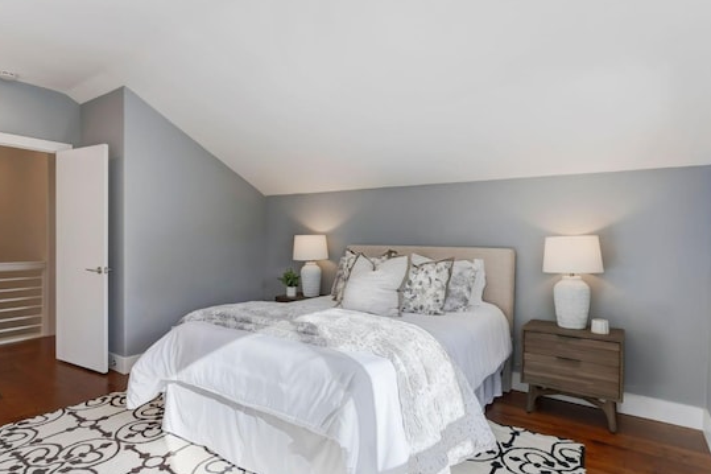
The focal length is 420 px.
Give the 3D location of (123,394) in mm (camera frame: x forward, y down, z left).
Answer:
(3244, 1242, 1838)

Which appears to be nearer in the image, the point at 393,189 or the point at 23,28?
the point at 23,28

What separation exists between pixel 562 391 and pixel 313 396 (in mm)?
1981

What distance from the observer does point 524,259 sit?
11.6 ft

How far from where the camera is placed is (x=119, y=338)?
3.82 metres

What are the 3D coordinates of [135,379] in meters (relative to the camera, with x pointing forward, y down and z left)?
(2.58, 0.89, 1.38)

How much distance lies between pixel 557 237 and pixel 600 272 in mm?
386

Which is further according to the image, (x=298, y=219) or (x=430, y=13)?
(x=298, y=219)

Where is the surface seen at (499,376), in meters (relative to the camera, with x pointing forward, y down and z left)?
(3.33, 1.10, -1.12)

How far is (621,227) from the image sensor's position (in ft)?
10.4

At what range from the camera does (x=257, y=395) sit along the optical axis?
6.74ft

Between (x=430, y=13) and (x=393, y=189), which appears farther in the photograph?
(x=393, y=189)

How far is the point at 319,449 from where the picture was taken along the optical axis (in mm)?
1912

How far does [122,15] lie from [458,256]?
3.13 metres

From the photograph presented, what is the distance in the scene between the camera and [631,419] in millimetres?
3033

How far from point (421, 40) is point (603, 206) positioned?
187 cm

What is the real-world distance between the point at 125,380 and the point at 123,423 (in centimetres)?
100

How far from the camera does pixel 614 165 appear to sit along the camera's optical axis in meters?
3.15

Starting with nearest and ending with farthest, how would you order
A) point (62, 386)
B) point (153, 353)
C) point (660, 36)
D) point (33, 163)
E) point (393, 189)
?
point (660, 36), point (153, 353), point (62, 386), point (393, 189), point (33, 163)

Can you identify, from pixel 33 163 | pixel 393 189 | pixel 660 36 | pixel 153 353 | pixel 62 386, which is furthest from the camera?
pixel 33 163

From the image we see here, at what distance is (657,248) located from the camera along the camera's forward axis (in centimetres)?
304

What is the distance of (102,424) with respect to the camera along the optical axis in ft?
8.79

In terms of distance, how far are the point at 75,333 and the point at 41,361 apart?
1.72ft
